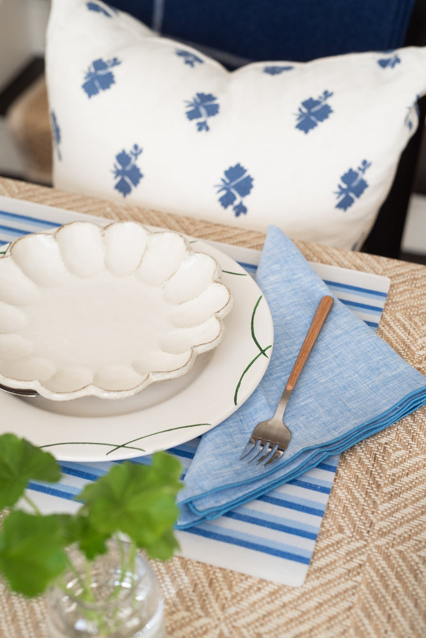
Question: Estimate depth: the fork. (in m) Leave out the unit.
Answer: 0.82

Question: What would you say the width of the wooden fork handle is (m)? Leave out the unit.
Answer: 0.01

